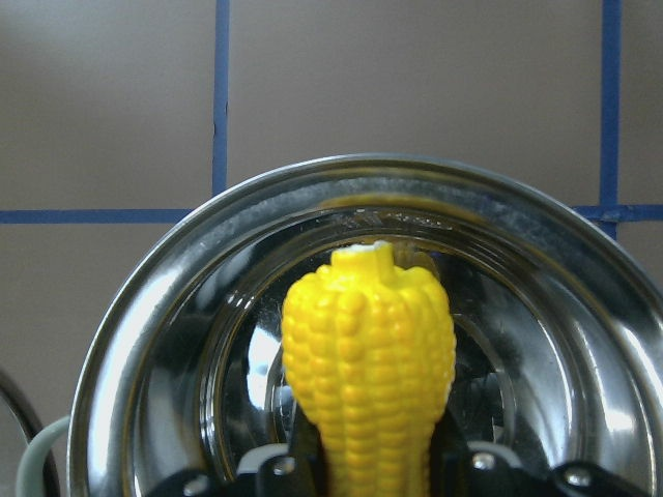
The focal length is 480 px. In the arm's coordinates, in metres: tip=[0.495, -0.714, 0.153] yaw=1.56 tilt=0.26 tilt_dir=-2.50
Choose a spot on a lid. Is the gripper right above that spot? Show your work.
Lid: pixel (557, 316)
Going straight down, the gripper lands at: (369, 423)
Offset right in the image ≈ 0.073 m
Offset up in the image ≈ 0.033 m
Image right, in the arm's axes = (cos(yaw), sin(yaw)) = (cos(1.56), sin(1.56)) = (0.011, 1.000)
Image up, in the arm's axes = (-sin(yaw), cos(yaw)) = (-1.000, 0.011)
Move = offset right × image right + offset up × image up = 0.073 × (0.011, 1.000) + 0.033 × (-1.000, 0.011) = (-0.032, 0.073) m
Goal = tip + move = (0.495, -0.714) + (-0.032, 0.073) = (0.463, -0.641) m
Length of the move = √((-0.032)² + 0.073²) = 0.080 m
Lined up (within 0.02 m)? 0.080 ≥ 0.02, so no
